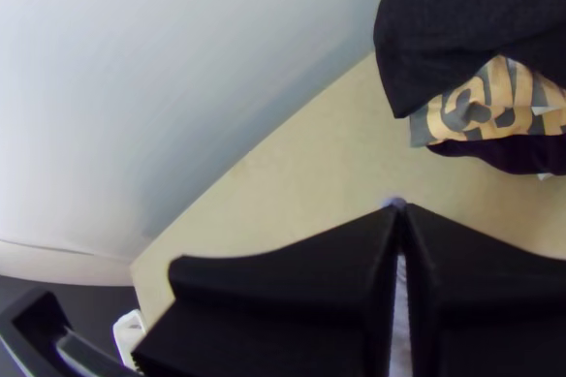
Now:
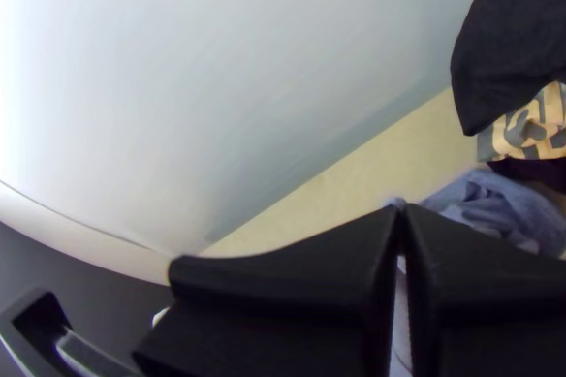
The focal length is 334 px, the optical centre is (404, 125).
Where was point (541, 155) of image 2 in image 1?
[484, 136]
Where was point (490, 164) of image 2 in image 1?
[427, 147]
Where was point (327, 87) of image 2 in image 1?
[240, 62]
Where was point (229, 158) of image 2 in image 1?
[149, 150]
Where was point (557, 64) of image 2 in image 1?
[506, 37]
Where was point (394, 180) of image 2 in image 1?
[323, 161]
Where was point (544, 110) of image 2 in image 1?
[489, 91]
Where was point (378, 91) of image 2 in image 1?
[295, 60]
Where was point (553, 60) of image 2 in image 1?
[501, 33]
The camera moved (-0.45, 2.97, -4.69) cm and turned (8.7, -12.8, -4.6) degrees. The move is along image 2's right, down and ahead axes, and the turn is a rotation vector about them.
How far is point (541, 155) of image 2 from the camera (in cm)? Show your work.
In image 1: (484, 136)
Lens distortion: too large to triangulate
Depth: about 31.0 cm
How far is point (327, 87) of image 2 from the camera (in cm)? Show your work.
In image 1: (240, 62)
Lens distortion: too large to triangulate
Depth: about 60.7 cm
